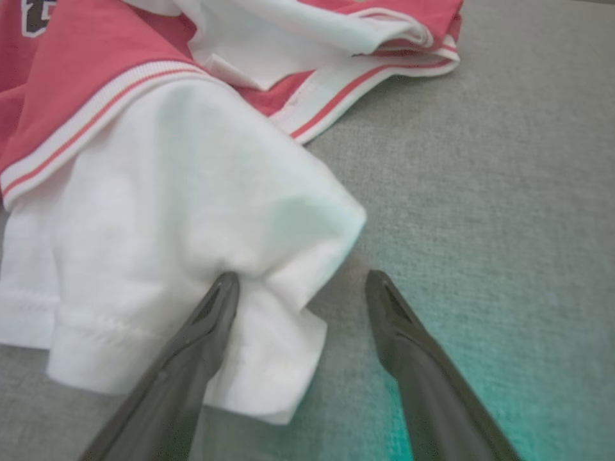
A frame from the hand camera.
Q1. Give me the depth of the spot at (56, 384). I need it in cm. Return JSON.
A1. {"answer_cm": 9}

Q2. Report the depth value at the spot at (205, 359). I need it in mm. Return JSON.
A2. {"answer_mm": 75}

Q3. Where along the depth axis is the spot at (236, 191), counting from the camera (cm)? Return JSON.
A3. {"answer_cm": 9}

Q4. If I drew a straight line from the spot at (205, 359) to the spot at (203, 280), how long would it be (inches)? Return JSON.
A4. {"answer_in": 1}

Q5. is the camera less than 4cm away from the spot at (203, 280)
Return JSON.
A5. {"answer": false}

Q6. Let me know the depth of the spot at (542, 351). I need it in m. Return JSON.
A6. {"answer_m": 0.09}

